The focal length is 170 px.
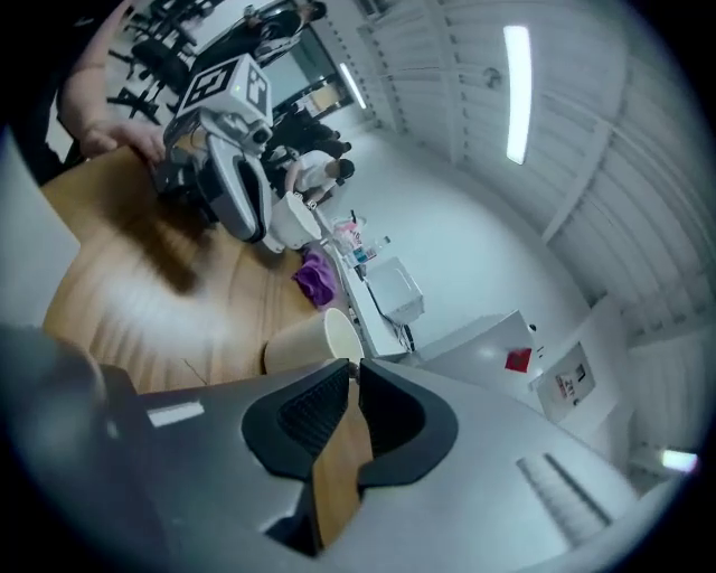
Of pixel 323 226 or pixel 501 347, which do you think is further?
pixel 501 347

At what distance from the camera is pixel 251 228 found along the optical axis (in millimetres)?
129

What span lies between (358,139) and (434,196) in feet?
7.953

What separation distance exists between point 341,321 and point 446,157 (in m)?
3.017

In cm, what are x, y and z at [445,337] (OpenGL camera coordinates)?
(68.9, -42.3, -120.0)

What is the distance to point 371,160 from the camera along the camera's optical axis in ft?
8.218

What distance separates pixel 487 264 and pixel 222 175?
73.14 inches

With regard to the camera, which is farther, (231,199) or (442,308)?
(442,308)

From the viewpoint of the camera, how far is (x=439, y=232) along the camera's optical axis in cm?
167.5

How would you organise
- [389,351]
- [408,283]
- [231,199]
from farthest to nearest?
[408,283], [389,351], [231,199]

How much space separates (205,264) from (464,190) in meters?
2.430

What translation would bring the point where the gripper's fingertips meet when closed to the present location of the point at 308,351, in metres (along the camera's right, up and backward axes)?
(-0.038, -0.010, -0.039)

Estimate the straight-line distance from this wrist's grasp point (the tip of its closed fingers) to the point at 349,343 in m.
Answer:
0.091

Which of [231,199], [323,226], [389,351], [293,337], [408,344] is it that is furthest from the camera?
[408,344]

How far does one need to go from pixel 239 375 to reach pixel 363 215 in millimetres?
2247

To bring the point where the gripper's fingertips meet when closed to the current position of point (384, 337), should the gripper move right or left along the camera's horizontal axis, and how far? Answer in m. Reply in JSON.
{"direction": "right", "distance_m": 0.122}

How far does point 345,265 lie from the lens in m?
0.689

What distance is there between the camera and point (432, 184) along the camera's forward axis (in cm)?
192.9

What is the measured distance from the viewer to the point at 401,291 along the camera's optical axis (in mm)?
870

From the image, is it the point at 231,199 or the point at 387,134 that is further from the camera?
the point at 387,134

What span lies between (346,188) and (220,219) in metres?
2.744

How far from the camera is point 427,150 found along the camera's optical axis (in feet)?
7.184

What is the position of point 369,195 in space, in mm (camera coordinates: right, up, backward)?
(174, 1247, -2236)

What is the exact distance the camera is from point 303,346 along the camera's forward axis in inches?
5.89

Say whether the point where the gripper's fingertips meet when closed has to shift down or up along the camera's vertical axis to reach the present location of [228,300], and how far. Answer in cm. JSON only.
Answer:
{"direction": "up", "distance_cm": 3.4}

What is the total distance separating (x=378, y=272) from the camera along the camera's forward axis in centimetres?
95.9

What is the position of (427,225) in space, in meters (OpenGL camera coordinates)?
(0.785, 0.644, -1.752)
